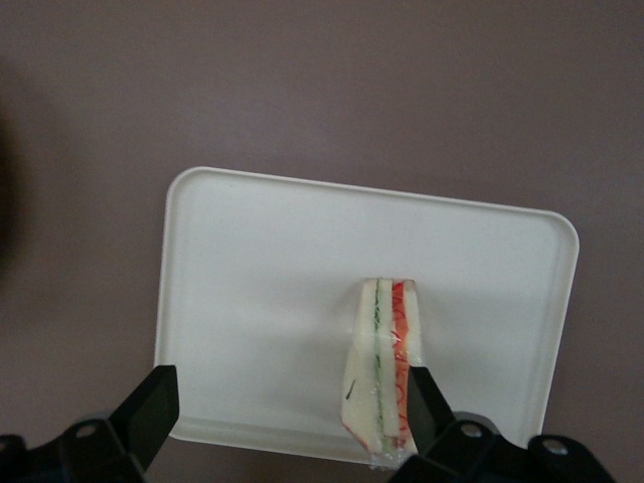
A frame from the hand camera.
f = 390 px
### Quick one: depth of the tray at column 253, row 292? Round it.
around 15 inches

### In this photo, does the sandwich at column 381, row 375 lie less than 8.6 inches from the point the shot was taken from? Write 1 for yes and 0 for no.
0

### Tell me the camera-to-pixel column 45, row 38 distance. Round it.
around 14 inches

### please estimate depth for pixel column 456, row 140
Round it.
around 14 inches

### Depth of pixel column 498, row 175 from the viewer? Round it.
around 14 inches

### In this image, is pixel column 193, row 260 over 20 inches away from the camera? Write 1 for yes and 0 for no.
0

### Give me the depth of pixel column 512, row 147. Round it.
around 14 inches

